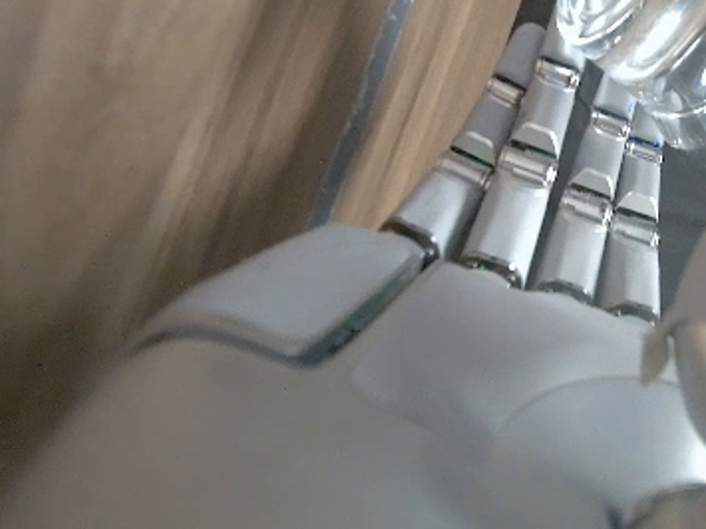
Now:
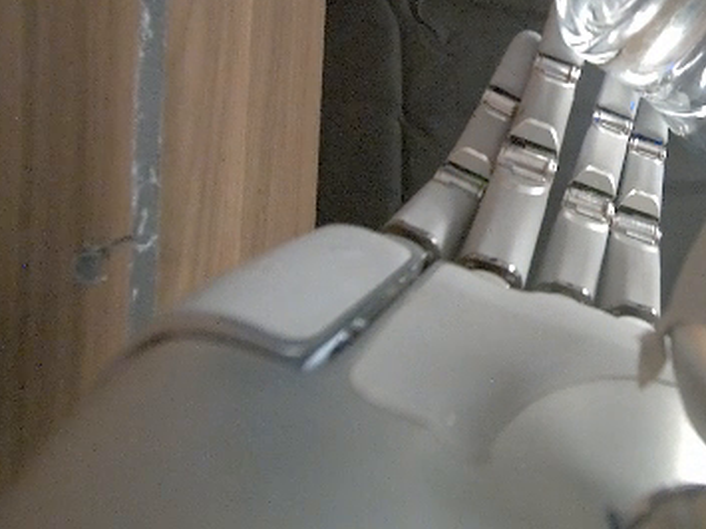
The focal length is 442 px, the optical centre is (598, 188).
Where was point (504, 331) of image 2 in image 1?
moved
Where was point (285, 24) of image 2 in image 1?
[465, 82]
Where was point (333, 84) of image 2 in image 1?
hidden
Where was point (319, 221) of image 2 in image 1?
hidden
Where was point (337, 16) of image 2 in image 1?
hidden
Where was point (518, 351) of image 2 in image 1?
moved
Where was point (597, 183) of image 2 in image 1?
moved
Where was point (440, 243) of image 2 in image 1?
on the gripper
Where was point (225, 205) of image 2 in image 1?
hidden
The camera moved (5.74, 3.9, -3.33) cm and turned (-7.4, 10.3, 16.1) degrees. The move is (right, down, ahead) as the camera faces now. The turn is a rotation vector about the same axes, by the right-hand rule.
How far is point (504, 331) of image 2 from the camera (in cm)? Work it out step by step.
Match in image 1: it moved, so can't triangulate
Depth ~ 7.0 cm
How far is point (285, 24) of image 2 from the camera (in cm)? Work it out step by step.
Match in image 1: (465, 82)
Lens distortion: small, but non-square pixels can throw off triangulation
Depth ~ 34.0 cm
